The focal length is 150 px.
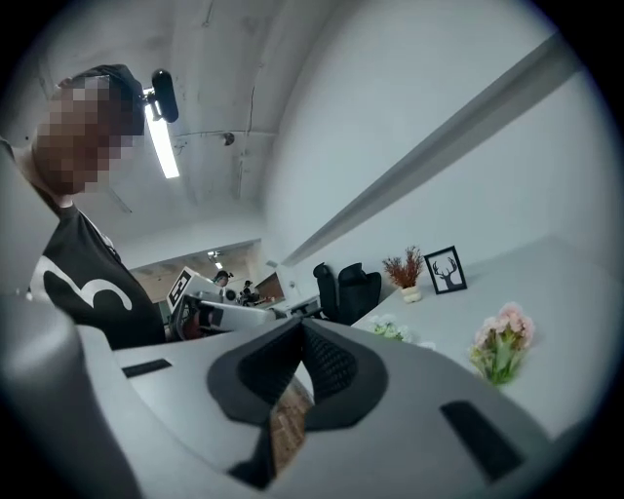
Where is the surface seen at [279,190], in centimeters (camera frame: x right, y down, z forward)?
(-39.9, -87.9, 216.2)

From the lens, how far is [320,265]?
1.800 metres

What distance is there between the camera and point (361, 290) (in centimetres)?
112.9

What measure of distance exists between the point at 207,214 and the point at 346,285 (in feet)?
9.415

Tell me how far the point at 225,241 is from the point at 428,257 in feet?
9.698

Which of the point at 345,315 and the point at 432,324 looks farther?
the point at 345,315

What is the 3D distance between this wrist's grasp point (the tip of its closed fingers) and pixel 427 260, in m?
0.747

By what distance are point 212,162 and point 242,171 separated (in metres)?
0.530

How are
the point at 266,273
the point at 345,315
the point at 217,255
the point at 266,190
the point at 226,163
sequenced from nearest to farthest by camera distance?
the point at 345,315 → the point at 226,163 → the point at 266,190 → the point at 266,273 → the point at 217,255

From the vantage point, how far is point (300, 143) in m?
1.439

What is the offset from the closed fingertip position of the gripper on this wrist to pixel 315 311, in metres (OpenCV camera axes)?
(0.103, 0.555, 1.233)

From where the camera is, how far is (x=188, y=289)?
191 millimetres

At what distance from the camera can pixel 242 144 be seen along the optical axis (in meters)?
1.781

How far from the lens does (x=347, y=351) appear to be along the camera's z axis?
6.5 centimetres

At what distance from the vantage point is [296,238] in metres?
2.002

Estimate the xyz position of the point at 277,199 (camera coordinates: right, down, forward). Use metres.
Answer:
(-0.451, -0.783, 2.294)

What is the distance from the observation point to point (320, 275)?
181.9 cm

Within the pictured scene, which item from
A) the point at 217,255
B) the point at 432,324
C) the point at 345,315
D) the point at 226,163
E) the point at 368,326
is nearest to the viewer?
the point at 432,324

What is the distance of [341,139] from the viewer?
992mm

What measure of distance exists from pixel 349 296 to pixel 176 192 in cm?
324.0

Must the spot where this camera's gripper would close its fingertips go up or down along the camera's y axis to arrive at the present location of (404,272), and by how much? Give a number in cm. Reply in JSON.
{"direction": "down", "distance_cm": 6.7}

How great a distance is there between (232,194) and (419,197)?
327.9cm

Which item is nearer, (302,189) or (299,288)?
(302,189)

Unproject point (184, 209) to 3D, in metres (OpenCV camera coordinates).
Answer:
(-2.416, -0.778, 2.428)

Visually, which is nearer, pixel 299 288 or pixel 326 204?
pixel 326 204

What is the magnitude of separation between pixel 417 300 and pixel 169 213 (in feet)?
12.275

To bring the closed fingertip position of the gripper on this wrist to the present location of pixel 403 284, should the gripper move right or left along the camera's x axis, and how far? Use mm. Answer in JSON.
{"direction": "right", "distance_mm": 498}
